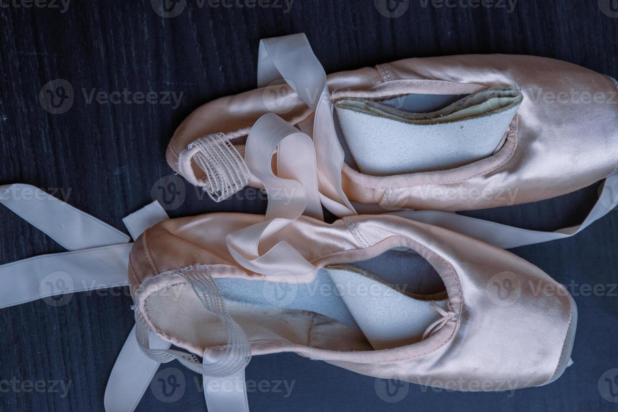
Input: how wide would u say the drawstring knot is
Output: Maybe 0.5 inches.
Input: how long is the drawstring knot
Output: close to 0.9 inches
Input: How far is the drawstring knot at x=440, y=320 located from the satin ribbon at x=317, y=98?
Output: Around 4.9 inches, point to point.
